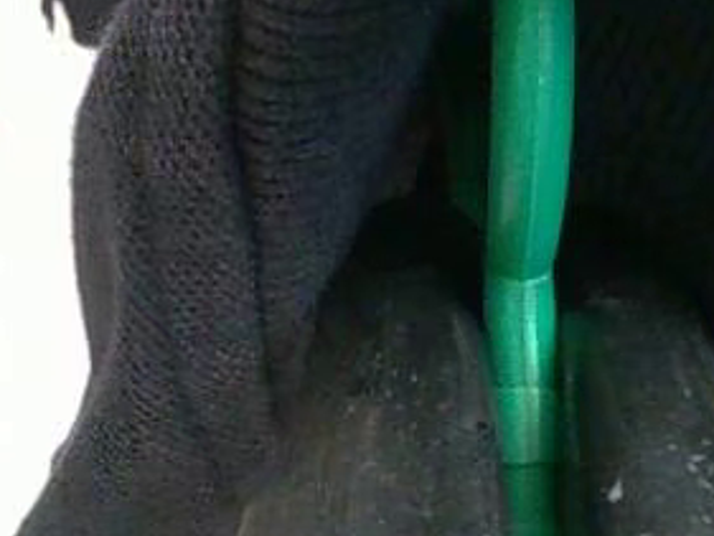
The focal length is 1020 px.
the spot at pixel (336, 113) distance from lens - 7 centimeters
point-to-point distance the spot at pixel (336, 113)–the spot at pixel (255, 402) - 2 centimeters
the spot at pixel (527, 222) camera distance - 7 centimeters
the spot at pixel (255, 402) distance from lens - 8 centimeters
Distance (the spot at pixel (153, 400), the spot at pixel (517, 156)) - 3 centimeters
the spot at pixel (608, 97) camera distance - 8 centimeters
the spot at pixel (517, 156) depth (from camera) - 7 centimeters
